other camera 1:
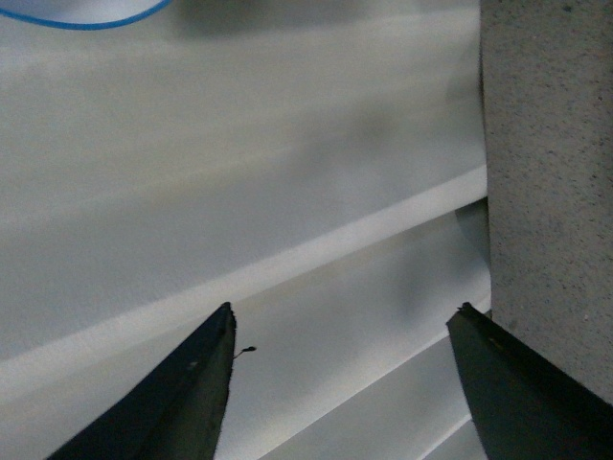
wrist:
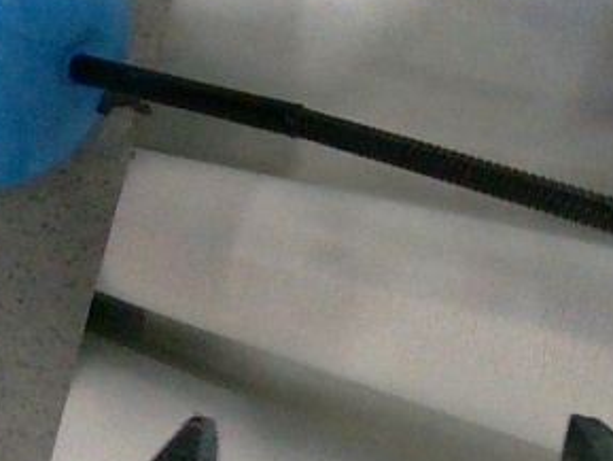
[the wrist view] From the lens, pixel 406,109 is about 0.363 m away.
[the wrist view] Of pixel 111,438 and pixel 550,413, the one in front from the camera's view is pixel 550,413.
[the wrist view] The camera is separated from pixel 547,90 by 0.320 m.
